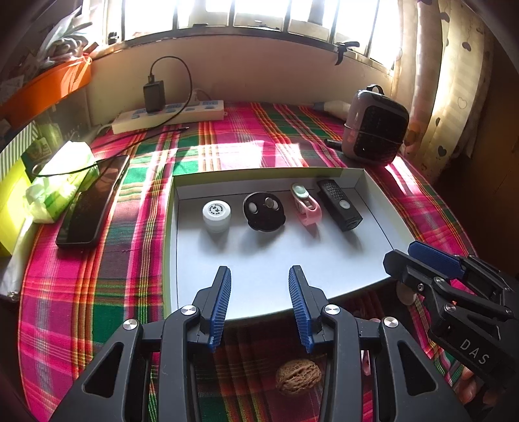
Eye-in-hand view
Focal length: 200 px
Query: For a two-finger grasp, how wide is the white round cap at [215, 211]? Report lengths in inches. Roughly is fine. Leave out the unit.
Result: 1
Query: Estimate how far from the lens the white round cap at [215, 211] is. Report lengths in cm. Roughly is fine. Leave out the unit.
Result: 18
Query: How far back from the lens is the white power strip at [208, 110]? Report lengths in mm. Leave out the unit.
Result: 351
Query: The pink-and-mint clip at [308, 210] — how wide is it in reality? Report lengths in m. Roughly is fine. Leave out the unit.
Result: 0.02
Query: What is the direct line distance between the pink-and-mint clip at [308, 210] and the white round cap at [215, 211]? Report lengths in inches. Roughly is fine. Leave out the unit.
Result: 4
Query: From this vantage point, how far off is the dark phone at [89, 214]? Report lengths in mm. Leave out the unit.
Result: 181
